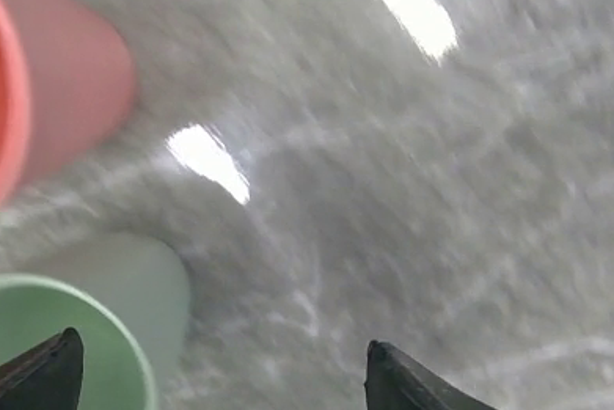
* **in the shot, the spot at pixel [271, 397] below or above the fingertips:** below
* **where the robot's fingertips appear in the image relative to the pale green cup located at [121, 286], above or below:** below
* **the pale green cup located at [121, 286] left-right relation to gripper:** left
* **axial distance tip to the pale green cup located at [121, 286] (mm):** 51
